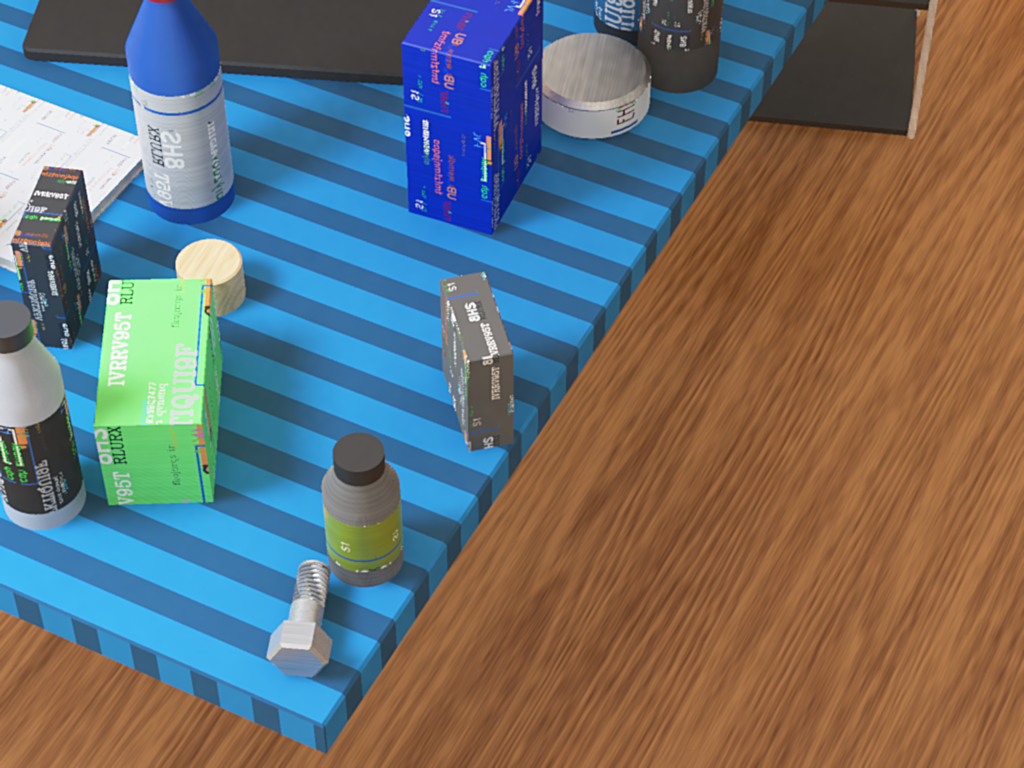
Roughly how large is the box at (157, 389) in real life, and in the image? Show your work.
Physical size ≈ 14.2 cm
Edges: (150, 503), (165, 279)
Size in pixels = √((165 − 150)² + (503 − 279)²) = 225 px
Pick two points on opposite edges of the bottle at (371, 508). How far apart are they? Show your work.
Physical size ≈ 4.4 cm
Edges: (324, 512), (400, 507)
Size in pixels = √((400 − 324)² + (512 − 507)²) = 76 px
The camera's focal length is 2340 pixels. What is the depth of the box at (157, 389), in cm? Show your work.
Depth = focal length × physical size / size in pixels = 2340 × 14.2 / 225 = 147.7 cm
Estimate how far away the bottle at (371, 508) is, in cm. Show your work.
Depth = focal length × physical size / size in pixels = 2340 × 4.4 / 76 = 135.5 cm
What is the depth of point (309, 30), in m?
1.73
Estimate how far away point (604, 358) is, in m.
2.73
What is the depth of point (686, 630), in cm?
246.5
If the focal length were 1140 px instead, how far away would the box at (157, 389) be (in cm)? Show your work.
Depth = focal length × physical size / size in pixels = 1140 × 14.2 / 225 = 71.9 cm
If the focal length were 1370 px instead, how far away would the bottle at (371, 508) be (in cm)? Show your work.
Depth = focal length × physical size / size in pixels = 1370 × 4.4 / 76 = 79.3 cm
